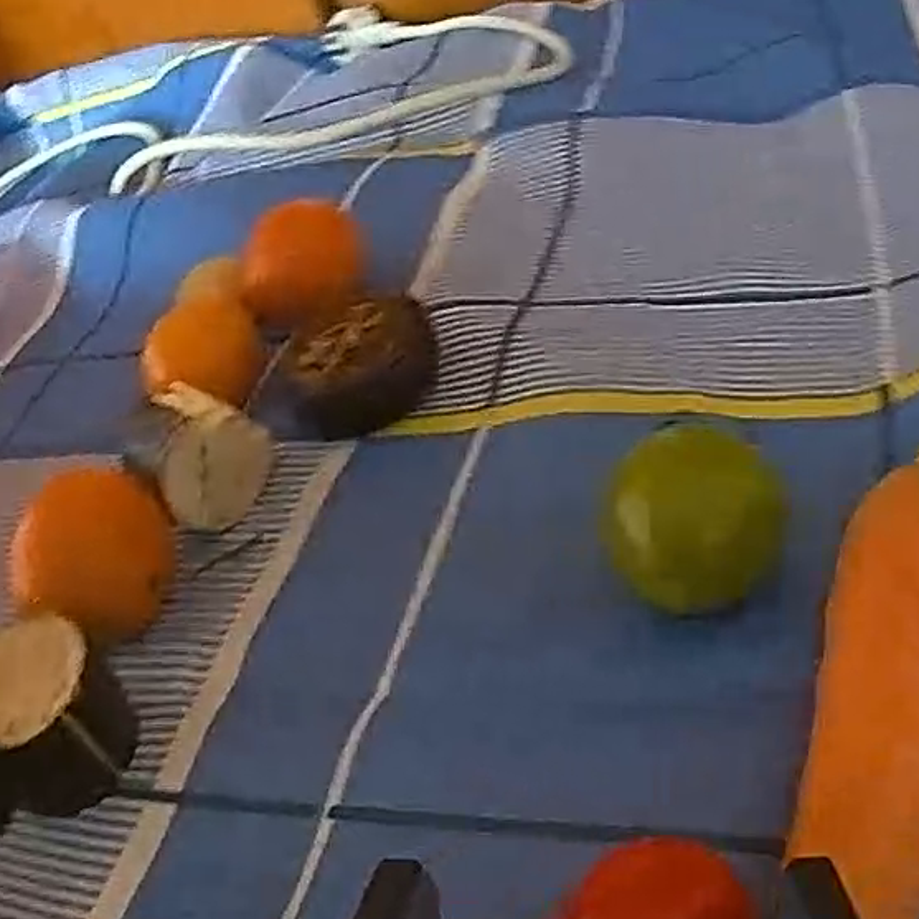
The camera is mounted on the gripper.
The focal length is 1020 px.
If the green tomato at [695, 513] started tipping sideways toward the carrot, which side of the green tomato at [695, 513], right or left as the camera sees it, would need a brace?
right
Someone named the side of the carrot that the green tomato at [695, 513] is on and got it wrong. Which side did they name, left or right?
right
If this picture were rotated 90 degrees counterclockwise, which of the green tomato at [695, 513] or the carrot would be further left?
the green tomato
